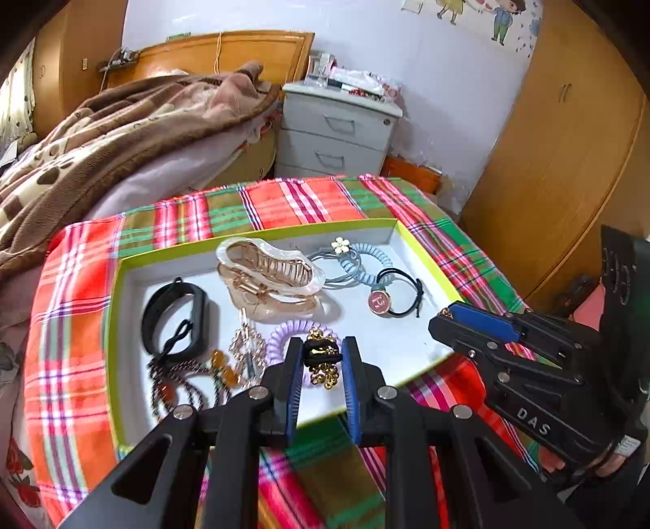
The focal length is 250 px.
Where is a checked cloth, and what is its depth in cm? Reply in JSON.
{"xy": [323, 482], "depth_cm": 11.9}
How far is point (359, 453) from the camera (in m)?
0.136
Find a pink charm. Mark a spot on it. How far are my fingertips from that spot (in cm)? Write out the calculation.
Where the fingertips would meet: pixel (321, 345), depth: about 13.1 cm
Pink charm: pixel (378, 300), depth: about 20.6 cm
Forward = object depth - fingertip depth = 20.6 - 13.1 = 7.5 cm
Right of the fingertips: about 4.8 cm
Down from the fingertips: about -1.7 cm
Total distance = sqrt(forward^2 + right^2 + down^2) = sqrt(7.5^2 + 4.8^2 + (-1.7)^2) = 9.1 cm
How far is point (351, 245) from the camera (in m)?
0.253
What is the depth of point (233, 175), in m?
0.638
